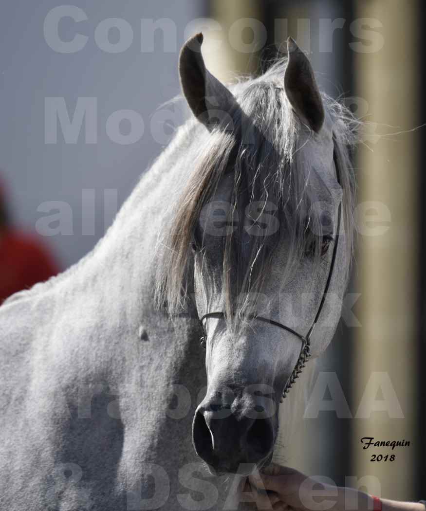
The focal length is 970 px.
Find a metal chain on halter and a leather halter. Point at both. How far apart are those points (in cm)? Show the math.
Metal chain on halter: pixel (297, 368), depth: about 146.4 cm
Leather halter: pixel (302, 337), depth: about 142.6 cm
Gap in the image plane: about 4.9 cm
Depth gap = 146.4 - 142.6 = 3.8 cm
Straight-line distance = sqrt(gap in the image plane^2 + depth gap^2) = sqrt(4.9^2 + 3.8^2) = 6.2 cm
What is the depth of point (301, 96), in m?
1.455
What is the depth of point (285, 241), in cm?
138.1
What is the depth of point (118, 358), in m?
1.520
